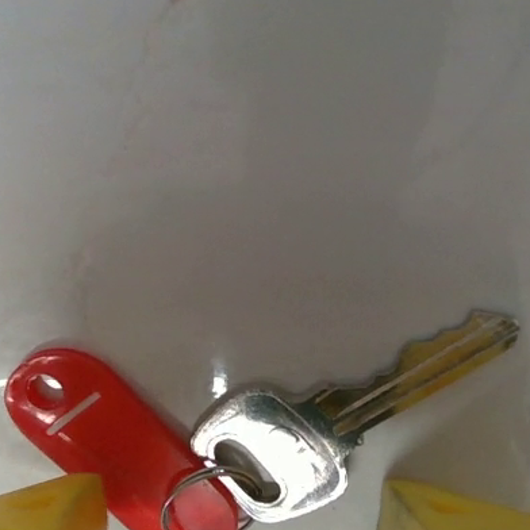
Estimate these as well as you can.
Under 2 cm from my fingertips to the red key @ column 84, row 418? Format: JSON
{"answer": false}
